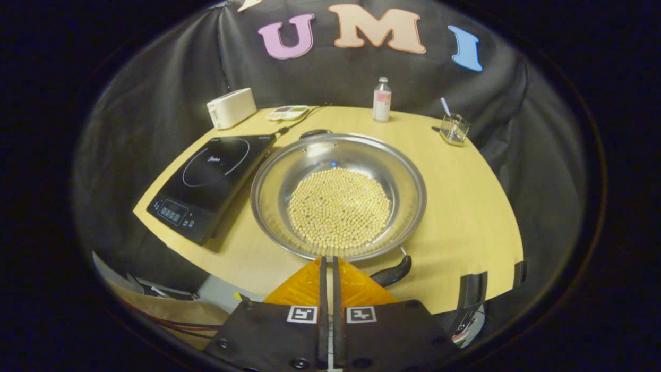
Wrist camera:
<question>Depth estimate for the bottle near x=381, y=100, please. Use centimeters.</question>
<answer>Close to 50.7 centimeters.</answer>
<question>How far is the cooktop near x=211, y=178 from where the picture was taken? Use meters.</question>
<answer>Around 0.298 meters.</answer>
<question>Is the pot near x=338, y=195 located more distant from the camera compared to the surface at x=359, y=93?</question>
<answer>no</answer>
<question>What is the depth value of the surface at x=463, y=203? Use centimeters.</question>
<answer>Depth: 29.1 centimeters.</answer>
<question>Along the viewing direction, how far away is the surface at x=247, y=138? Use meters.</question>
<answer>Looks like 0.414 meters.</answer>
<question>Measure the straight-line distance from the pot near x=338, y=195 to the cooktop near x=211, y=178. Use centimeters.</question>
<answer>approx 27.3 centimeters</answer>
